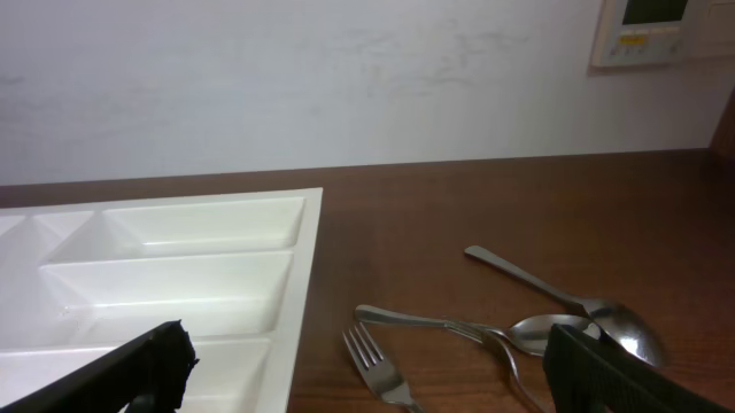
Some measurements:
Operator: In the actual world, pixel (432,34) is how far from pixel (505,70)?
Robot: Just about 0.126 metres.
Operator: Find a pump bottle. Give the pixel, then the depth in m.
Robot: I don't see any pump bottle in this image.
